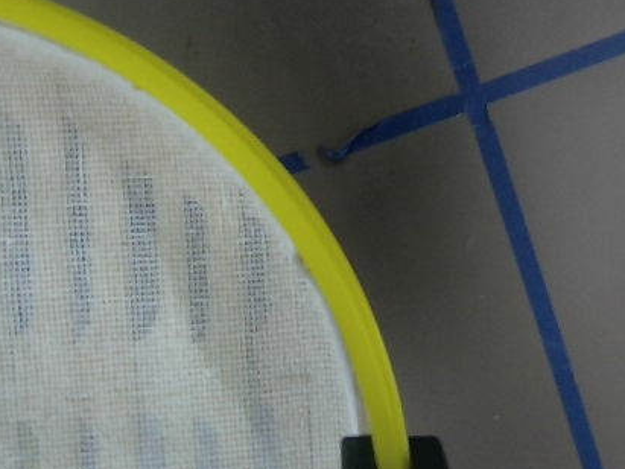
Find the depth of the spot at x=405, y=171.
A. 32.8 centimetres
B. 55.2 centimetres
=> A
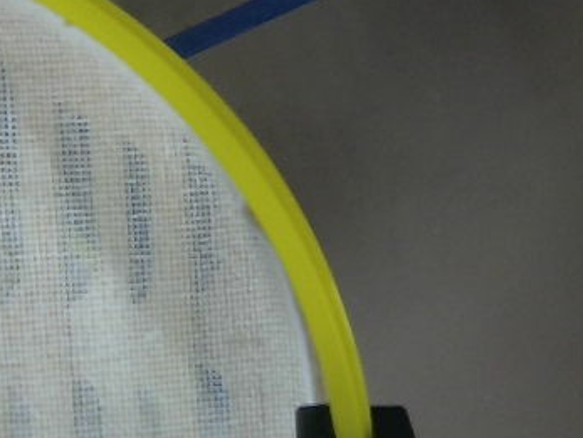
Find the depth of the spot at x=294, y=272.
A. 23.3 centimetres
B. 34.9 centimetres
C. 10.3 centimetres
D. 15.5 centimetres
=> D
